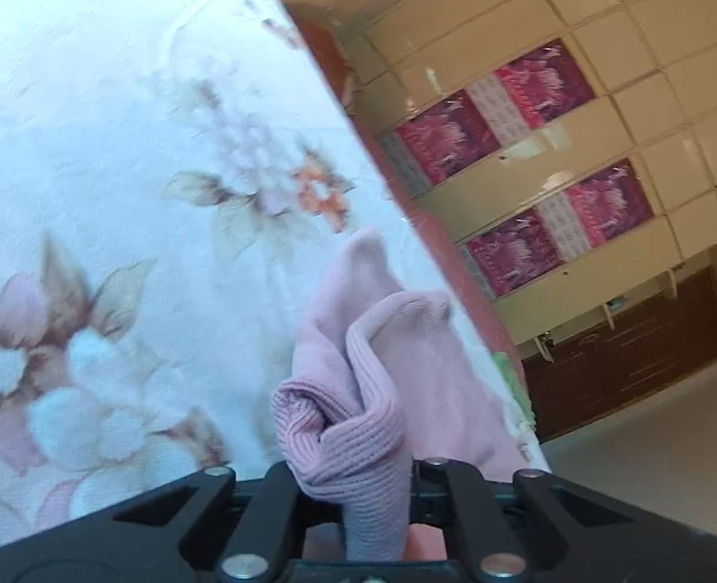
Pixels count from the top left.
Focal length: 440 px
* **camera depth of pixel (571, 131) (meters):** 2.04
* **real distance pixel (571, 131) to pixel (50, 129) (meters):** 2.42
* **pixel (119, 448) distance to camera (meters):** 0.10
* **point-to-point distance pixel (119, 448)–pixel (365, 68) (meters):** 2.44
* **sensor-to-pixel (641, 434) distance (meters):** 2.70
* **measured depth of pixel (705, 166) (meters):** 1.84
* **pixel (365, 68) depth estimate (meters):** 2.18
